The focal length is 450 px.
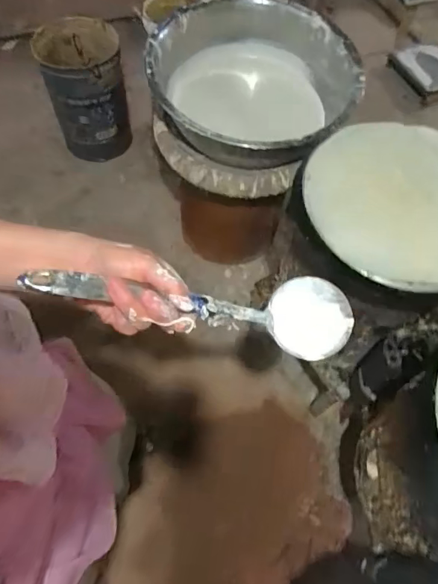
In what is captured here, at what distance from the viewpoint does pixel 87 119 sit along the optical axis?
5.408 feet

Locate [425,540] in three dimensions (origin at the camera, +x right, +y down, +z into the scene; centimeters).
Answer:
(35.7, 42.3, 80.6)

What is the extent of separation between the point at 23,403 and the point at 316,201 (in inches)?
26.44

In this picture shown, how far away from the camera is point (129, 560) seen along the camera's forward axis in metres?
1.274

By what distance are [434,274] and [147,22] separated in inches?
45.13

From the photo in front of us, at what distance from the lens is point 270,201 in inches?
53.34

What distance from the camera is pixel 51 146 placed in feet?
6.765

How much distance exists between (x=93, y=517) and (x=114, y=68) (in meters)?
1.412

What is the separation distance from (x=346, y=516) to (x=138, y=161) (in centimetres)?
151.9

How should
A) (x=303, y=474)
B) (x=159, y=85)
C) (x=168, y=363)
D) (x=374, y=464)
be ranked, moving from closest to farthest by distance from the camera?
(x=374, y=464) < (x=159, y=85) < (x=303, y=474) < (x=168, y=363)

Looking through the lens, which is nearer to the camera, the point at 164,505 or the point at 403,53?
the point at 164,505

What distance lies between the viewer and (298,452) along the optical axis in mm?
1314

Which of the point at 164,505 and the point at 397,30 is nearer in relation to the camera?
the point at 164,505

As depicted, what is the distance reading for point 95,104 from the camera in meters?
1.602

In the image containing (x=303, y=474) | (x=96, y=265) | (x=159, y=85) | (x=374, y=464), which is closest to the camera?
(x=96, y=265)

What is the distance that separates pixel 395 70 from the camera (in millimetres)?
2213

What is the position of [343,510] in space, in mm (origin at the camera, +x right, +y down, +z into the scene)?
(348, 596, 1302)

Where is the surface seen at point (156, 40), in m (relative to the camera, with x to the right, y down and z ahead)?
(-0.163, -0.661, 1.128)

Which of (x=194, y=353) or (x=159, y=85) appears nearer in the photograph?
(x=159, y=85)

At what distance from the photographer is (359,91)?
3.594 feet

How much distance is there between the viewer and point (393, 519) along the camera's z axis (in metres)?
0.891

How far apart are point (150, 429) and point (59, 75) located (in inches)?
47.71

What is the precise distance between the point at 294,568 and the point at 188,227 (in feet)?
3.267
